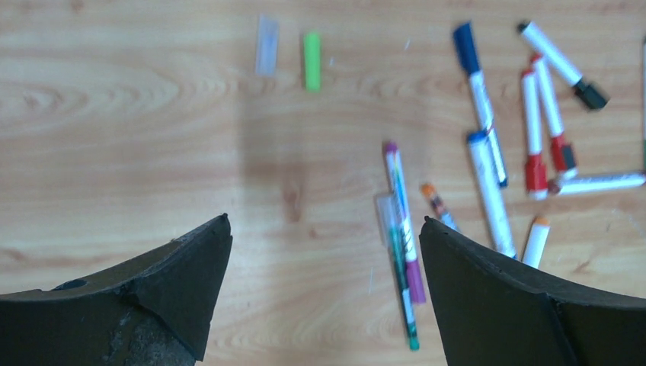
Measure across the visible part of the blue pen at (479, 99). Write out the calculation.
Actual span ≈ 13.8 cm
Edge pixels: (460, 25), (502, 187)
Apparent span = √((502 − 460)² + (187 − 25)²) = 167 px
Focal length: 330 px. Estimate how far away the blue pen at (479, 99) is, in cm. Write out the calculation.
Distance = focal length × actual span / apparent span = 330 × 13.8 / 167 = 27.3 cm
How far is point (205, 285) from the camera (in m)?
0.118
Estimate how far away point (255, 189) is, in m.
0.265
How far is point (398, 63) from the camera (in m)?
0.269
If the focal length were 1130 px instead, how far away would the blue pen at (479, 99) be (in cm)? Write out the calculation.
Distance = focal length × actual span / apparent span = 1130 × 13.8 / 167 = 93.4 cm
